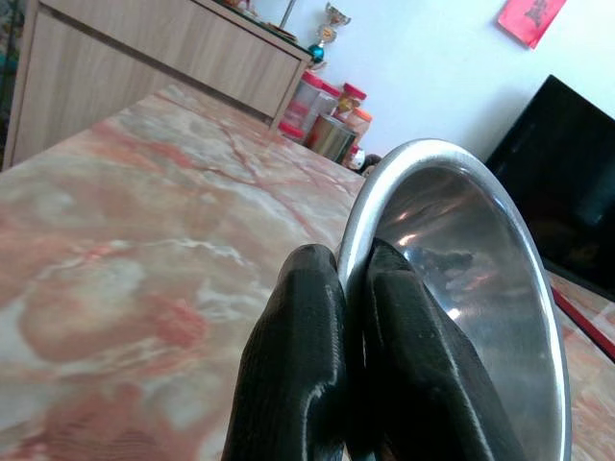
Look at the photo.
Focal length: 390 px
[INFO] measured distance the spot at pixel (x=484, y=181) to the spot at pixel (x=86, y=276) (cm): 24
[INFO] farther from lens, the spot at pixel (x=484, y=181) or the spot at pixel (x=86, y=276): spot at pixel (x=86, y=276)
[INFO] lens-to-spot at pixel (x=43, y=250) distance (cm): 26
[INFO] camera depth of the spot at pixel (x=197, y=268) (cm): 32
